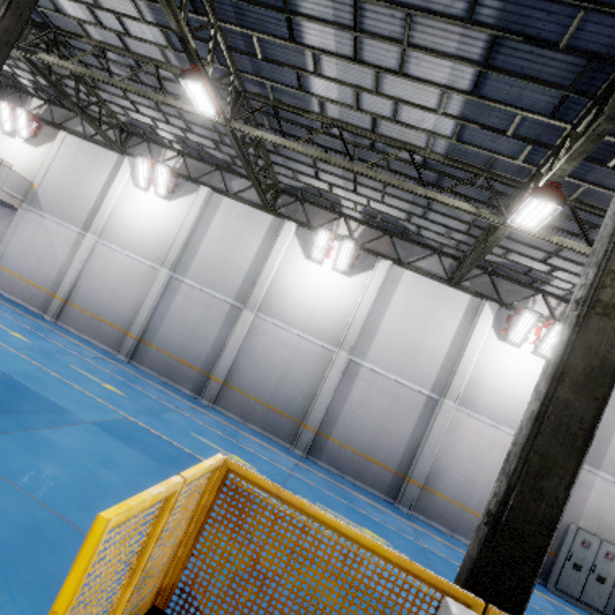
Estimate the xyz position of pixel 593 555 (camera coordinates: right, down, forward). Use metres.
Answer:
(8.66, 7.64, 18.07)

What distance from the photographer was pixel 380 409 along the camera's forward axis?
1979cm

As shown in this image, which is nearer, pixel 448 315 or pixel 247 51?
pixel 247 51

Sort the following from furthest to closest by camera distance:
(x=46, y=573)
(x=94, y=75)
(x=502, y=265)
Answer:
1. (x=502, y=265)
2. (x=94, y=75)
3. (x=46, y=573)

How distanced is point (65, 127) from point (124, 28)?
11617 mm

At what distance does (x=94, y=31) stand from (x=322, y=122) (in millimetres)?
7283

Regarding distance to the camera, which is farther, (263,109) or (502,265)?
(502,265)

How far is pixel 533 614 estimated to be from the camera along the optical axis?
14215 millimetres

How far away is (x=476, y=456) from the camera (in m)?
19.3

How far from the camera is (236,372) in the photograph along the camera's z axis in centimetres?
2040

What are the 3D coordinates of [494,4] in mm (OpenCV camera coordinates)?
(2726, -4559, 7969)

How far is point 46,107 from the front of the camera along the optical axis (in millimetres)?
22948

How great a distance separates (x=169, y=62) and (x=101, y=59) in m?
3.48

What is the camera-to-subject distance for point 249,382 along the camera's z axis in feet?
66.6

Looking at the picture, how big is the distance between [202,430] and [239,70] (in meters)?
10.2

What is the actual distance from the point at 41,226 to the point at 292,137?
44.0 feet

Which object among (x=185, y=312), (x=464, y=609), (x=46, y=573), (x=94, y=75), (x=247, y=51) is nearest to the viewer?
(x=464, y=609)

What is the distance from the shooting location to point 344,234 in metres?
20.9

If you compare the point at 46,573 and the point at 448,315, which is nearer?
the point at 46,573

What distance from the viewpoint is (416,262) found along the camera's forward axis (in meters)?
20.5

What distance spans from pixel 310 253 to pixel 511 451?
1604cm

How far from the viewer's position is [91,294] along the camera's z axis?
21344 mm

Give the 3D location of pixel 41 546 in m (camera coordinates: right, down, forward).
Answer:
(-3.04, 2.70, 5.69)
